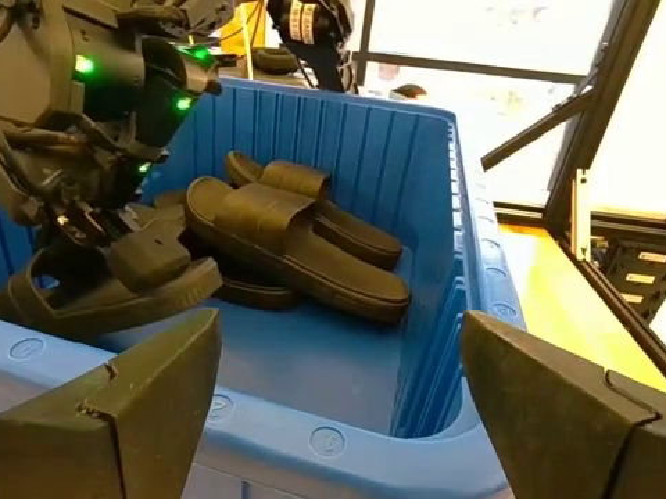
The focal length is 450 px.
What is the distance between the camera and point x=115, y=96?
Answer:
25.4 centimeters.
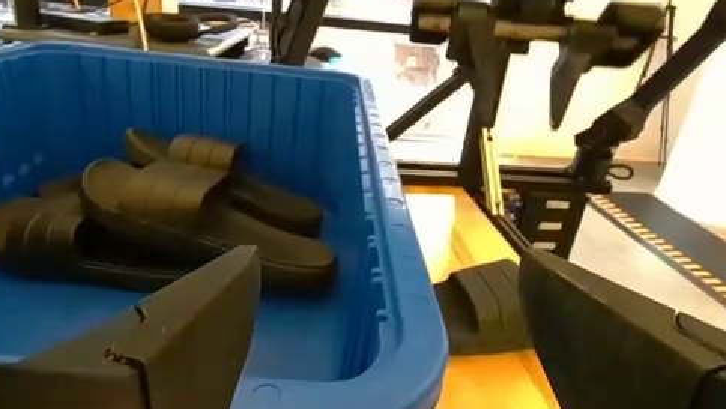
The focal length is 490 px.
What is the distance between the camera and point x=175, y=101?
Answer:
56.9 centimeters.
